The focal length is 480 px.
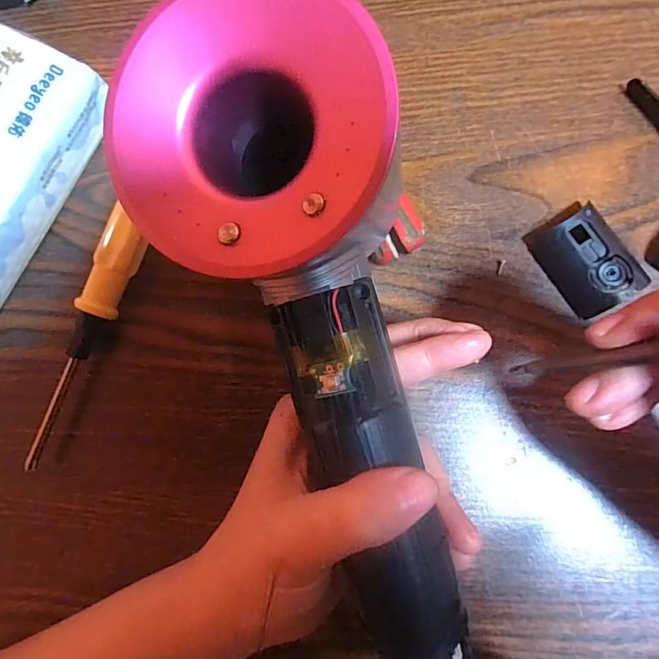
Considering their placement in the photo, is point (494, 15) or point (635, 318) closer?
point (635, 318)

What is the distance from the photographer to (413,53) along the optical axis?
0.776ft

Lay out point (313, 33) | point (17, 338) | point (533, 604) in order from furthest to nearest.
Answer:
point (17, 338) → point (533, 604) → point (313, 33)

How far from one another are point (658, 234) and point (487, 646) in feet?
0.645

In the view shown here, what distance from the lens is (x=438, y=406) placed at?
22.6 centimetres

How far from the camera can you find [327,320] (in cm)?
14.4

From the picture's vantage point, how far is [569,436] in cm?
22.2

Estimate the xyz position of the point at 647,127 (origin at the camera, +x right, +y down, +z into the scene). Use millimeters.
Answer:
(146, -94, 227)

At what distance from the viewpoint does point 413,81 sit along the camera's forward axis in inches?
9.28

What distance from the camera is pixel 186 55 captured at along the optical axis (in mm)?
120

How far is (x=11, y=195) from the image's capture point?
208mm

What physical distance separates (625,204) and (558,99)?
0.192ft

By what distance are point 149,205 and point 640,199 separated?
21.7cm

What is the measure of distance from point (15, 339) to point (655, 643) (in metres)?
0.325

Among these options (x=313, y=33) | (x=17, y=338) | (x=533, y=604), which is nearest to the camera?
(x=313, y=33)

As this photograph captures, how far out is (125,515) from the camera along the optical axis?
0.231m

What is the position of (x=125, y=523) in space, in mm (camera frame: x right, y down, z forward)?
(-99, 93, 230)

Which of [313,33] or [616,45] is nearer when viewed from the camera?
[313,33]

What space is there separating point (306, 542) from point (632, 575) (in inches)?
6.26

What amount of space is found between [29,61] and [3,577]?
0.827ft

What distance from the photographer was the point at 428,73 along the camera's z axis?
235 millimetres

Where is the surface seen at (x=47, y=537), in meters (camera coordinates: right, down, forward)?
(-0.141, 0.103, 0.235)
